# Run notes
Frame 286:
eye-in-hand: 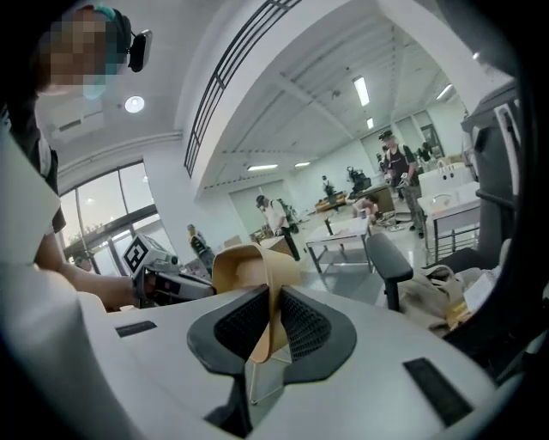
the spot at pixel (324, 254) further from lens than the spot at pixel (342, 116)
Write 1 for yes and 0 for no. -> 0
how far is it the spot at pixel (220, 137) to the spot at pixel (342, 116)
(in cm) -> 315
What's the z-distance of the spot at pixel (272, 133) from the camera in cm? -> 260
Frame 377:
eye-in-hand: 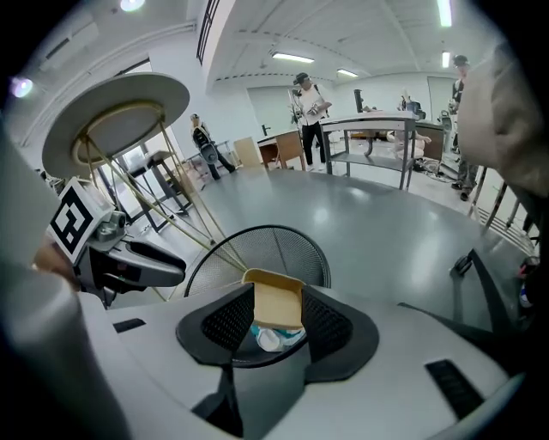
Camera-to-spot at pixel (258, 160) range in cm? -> 391
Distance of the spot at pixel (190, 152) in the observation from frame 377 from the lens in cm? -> 290
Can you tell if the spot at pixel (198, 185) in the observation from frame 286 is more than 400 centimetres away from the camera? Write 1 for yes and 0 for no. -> 0
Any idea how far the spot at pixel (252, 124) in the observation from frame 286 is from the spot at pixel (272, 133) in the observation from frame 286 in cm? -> 71
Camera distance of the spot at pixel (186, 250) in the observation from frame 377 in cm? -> 79
